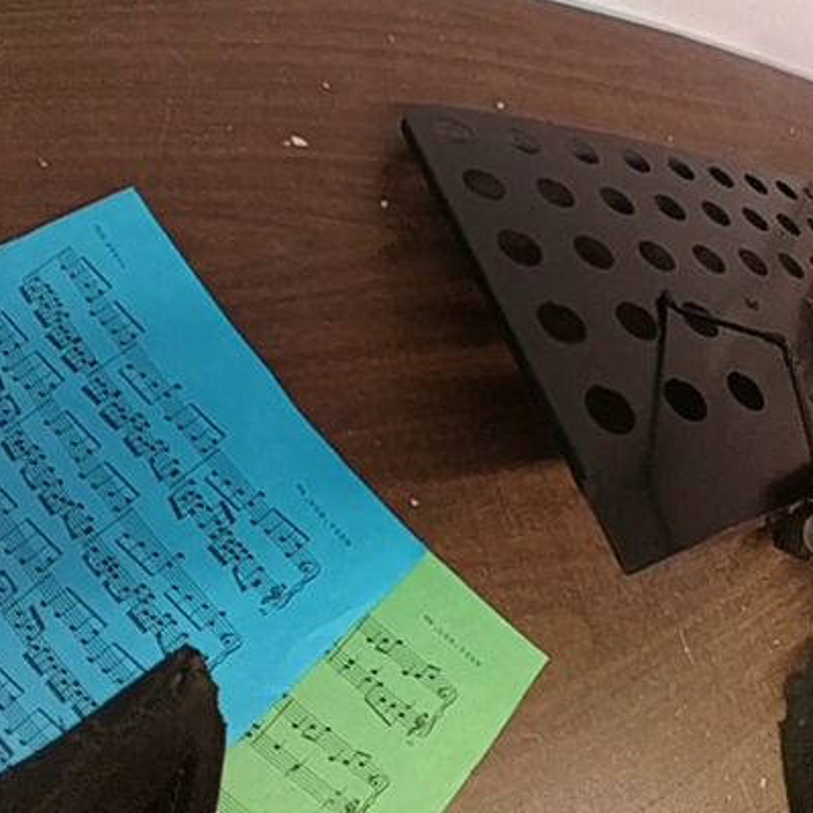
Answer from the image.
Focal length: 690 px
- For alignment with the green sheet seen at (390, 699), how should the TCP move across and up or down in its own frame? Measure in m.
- It's 0.041 meters to the left and 0.127 meters down in the gripper's frame.
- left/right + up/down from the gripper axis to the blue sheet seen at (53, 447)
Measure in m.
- The in-plane displacement from the gripper axis to the blue sheet seen at (53, 447) amounts to 0.164 meters to the left and 0.035 meters down.
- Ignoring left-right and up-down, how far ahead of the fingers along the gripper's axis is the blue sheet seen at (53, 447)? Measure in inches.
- About 4.5 inches.
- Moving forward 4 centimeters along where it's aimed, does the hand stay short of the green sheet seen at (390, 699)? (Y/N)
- Y
